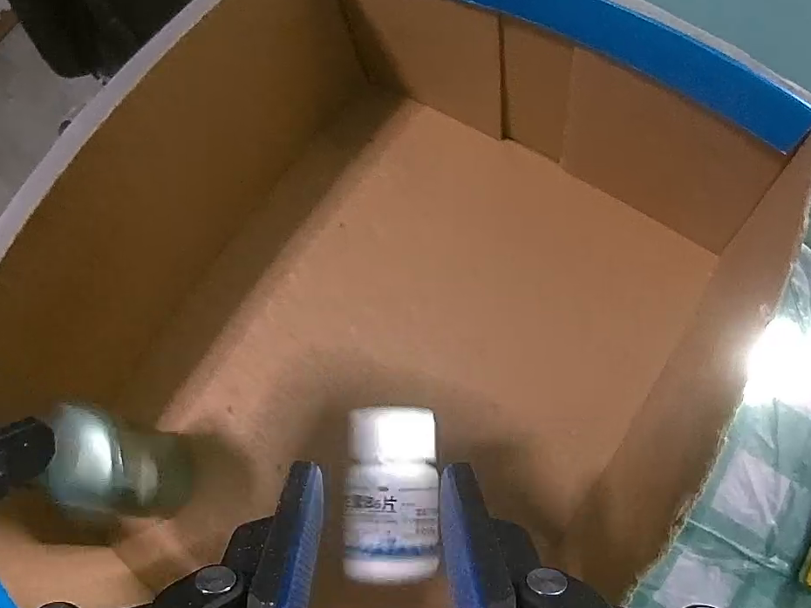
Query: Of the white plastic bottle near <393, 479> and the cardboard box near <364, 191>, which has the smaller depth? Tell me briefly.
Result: The white plastic bottle, by the look of it.
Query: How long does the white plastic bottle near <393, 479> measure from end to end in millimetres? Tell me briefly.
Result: Approximately 36 millimetres.
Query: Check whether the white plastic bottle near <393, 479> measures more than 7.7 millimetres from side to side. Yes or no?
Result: yes
